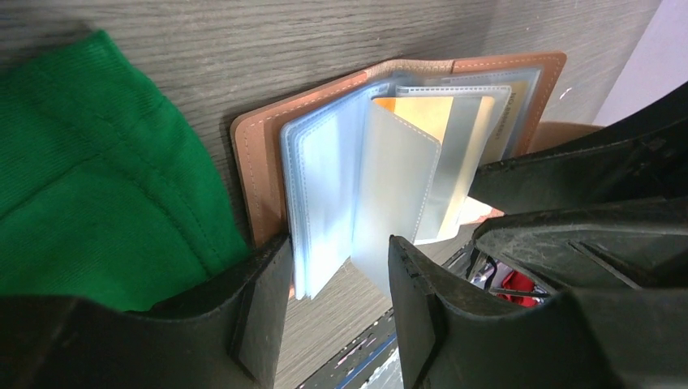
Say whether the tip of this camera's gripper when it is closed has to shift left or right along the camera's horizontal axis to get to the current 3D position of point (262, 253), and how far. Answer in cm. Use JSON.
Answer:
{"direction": "left", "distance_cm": 2.4}

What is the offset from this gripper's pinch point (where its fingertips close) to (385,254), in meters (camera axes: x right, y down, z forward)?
(0.022, 0.009, 0.015)

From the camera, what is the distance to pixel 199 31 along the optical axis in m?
0.087

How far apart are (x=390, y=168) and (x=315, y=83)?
4.3 cm

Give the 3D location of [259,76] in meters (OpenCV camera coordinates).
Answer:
(-0.026, -0.036, 0.105)

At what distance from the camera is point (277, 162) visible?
0.120 metres

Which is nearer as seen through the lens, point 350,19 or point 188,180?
point 188,180

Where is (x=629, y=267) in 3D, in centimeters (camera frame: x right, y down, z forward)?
(11.4, 2.8, 13.8)

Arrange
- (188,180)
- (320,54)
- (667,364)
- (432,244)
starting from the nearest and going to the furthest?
(667,364)
(188,180)
(320,54)
(432,244)

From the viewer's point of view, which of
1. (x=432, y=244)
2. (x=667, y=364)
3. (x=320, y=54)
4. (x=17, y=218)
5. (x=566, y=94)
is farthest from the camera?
(x=566, y=94)

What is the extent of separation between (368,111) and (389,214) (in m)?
0.044

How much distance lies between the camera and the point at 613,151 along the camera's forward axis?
156mm

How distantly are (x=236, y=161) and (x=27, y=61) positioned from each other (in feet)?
0.179

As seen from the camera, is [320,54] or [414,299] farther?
[320,54]

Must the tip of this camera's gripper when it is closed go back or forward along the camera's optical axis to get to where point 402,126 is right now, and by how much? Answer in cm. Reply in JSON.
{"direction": "back", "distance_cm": 2.3}

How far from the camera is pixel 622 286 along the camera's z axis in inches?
5.70

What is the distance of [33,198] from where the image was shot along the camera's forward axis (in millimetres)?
74

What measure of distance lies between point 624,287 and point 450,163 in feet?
0.288

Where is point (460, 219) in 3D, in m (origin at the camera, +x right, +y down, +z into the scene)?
(0.063, 0.012, 0.191)

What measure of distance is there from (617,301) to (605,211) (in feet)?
0.387

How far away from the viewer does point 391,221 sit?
151 mm

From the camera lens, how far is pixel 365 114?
13.6cm

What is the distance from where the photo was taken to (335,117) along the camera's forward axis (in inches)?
4.88

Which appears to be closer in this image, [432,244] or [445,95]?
[445,95]

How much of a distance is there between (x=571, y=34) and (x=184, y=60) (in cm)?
32.2

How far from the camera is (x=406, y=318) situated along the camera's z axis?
0.103m

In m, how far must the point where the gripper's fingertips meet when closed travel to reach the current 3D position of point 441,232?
0.066
